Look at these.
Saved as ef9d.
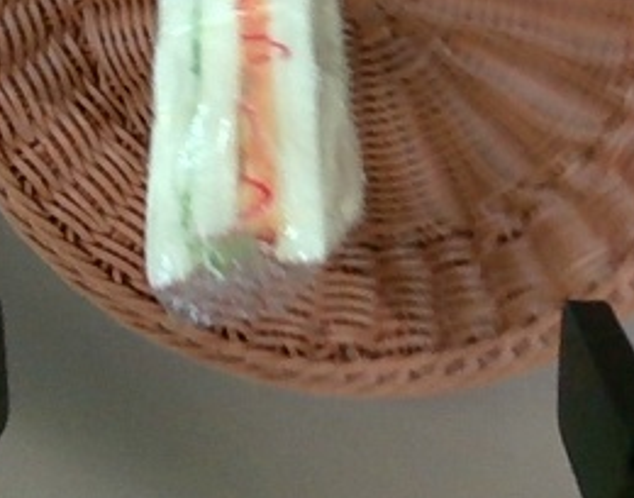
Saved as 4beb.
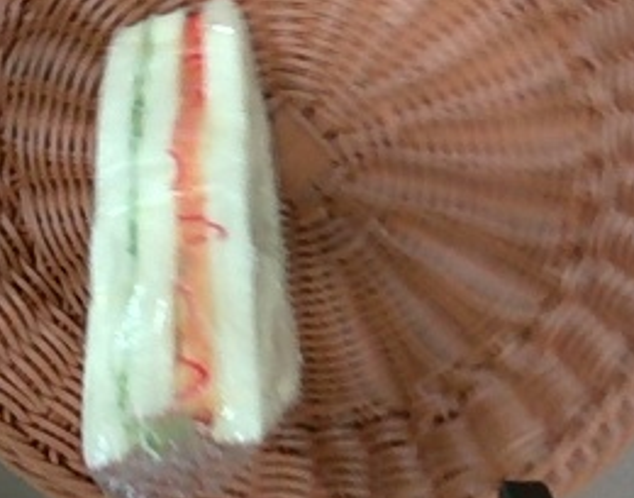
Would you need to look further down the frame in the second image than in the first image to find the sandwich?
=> yes
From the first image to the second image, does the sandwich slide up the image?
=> no
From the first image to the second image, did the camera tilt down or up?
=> up
